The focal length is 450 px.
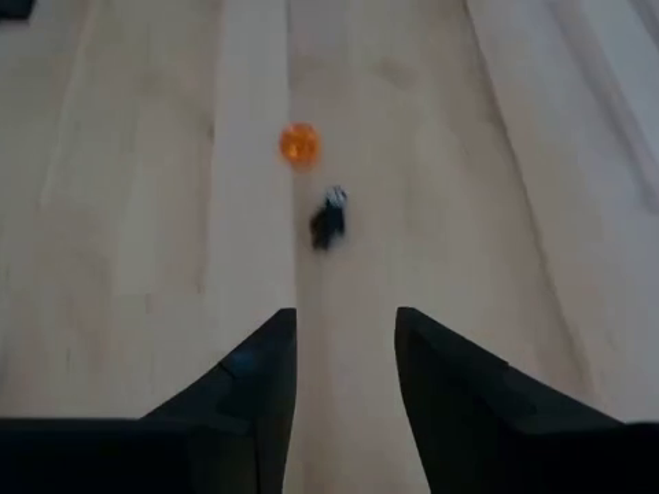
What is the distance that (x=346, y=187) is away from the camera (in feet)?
0.850

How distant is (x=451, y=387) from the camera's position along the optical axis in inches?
2.92

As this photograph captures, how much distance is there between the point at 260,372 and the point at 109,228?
0.192 metres

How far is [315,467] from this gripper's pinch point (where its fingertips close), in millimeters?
113

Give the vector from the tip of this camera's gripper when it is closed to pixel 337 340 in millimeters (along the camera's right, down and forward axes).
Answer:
(0, 26, 109)

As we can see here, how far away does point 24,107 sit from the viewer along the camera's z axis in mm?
256

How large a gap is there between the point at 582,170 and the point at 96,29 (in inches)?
12.92

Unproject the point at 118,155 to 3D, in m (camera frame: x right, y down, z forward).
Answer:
(-0.121, -0.053, 0.249)

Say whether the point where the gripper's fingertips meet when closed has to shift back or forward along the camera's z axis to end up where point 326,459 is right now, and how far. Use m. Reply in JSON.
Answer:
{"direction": "forward", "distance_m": 0.085}

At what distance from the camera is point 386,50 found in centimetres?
31.4

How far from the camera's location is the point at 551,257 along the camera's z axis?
0.255 metres

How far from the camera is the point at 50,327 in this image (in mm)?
203

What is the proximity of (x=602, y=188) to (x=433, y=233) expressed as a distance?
0.115m

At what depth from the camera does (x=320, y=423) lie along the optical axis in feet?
0.659

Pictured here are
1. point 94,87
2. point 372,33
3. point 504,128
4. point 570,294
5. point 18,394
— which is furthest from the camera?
point 372,33

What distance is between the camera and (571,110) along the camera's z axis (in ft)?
1.011

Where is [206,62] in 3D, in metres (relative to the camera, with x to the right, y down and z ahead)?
(-0.081, -0.121, 0.289)

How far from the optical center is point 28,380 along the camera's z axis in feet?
0.627

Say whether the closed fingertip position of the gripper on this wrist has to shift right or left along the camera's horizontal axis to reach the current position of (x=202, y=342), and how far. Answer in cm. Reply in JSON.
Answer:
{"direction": "left", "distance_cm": 6.4}

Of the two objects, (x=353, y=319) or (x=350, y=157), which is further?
(x=350, y=157)

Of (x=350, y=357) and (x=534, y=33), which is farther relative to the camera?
(x=534, y=33)

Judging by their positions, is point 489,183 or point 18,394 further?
point 489,183

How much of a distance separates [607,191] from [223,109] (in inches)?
9.41

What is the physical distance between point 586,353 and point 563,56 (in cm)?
21.7

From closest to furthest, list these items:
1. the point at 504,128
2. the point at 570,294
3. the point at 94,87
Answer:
1. the point at 570,294
2. the point at 94,87
3. the point at 504,128

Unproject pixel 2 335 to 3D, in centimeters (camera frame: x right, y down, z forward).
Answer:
(-15.4, 4.2, 19.8)

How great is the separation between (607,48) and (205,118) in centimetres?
29.5
